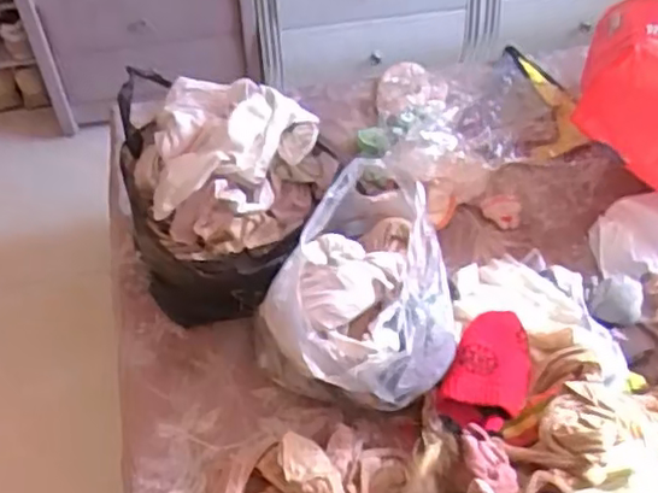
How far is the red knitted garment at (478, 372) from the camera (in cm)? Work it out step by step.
Opposite edges: (492, 311), (492, 434)
Physical size ≈ 13.4 cm
Size in pixels = 434 - 311 = 123 px
Focal length ≈ 760 px
Depth = focal length · physical size / size in pixels = 760 · 13.4 / 123 = 82.8 cm
